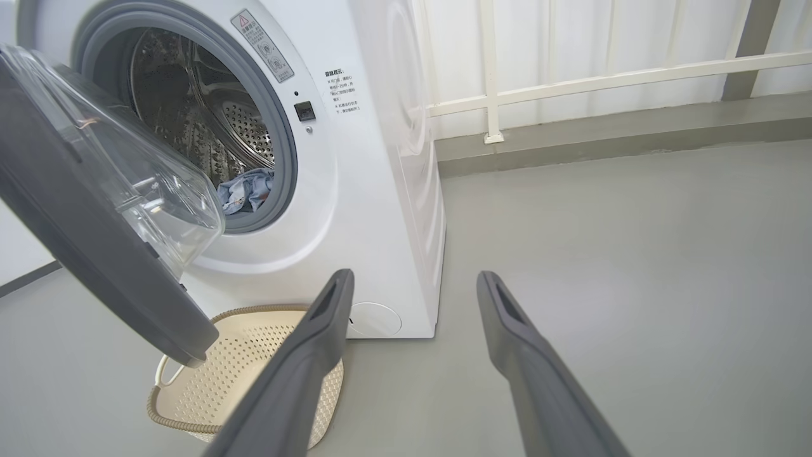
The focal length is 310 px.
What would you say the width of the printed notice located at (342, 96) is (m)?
0.039 m
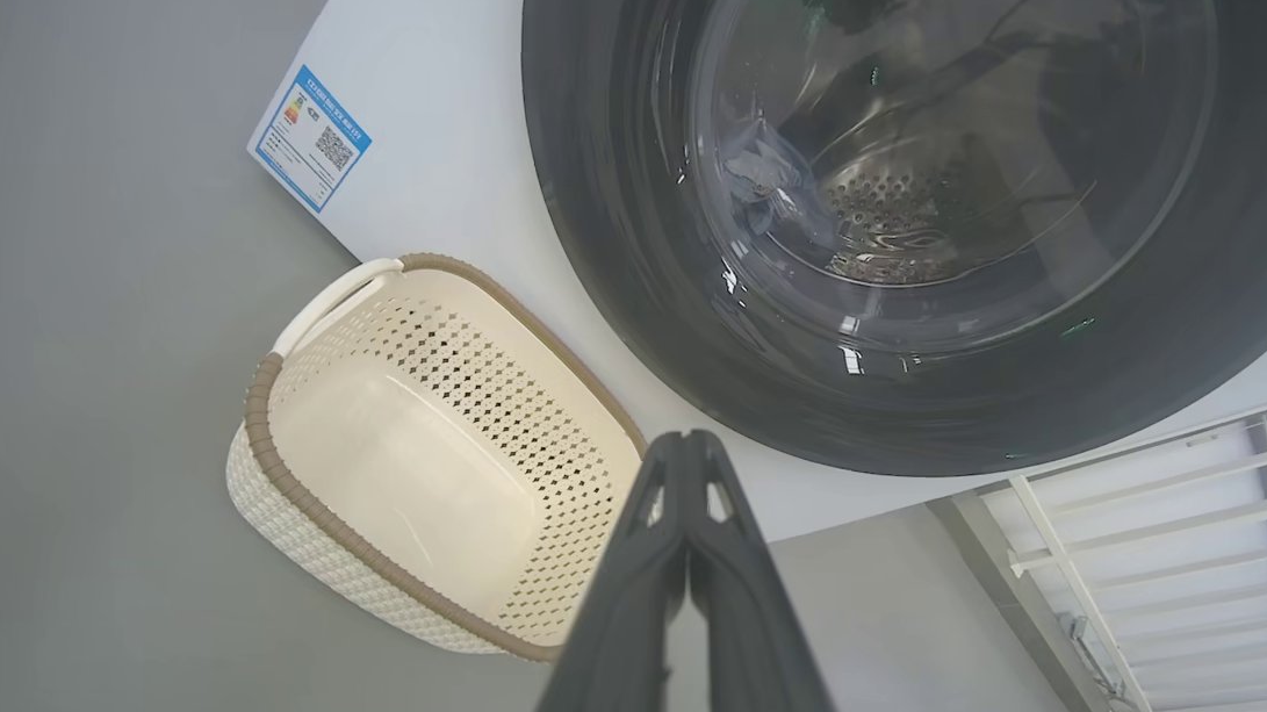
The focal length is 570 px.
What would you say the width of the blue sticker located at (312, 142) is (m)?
0.069 m
